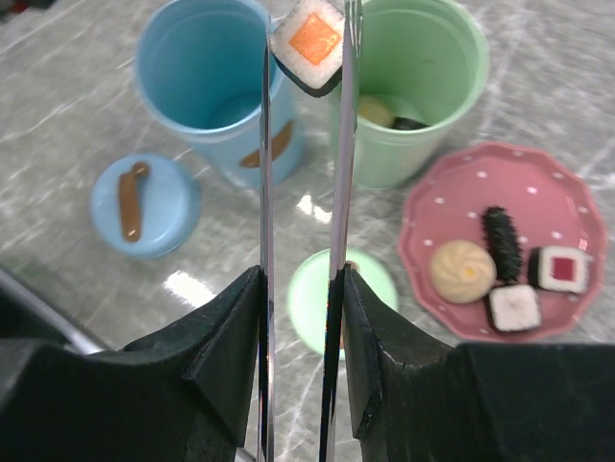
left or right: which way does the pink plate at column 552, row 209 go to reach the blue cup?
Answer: left
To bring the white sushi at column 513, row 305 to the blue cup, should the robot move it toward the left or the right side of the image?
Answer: left
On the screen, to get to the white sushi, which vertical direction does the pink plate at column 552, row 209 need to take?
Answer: down
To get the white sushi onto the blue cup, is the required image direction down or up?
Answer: up
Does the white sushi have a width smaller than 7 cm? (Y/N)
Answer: Y
